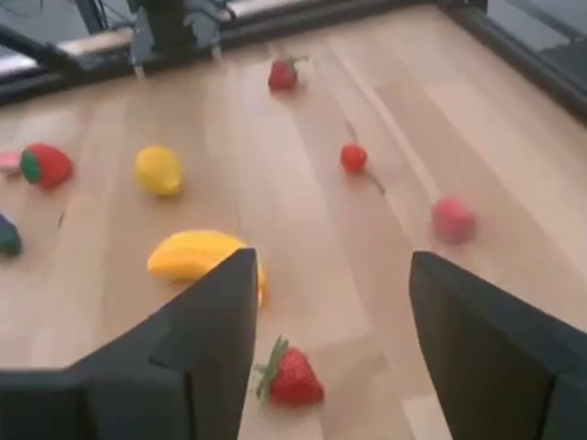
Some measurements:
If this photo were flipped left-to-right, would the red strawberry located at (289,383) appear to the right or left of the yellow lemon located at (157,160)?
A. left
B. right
A. left
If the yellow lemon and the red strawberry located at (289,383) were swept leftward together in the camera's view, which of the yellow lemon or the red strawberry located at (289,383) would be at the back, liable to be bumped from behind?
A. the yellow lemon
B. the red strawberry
B. the red strawberry
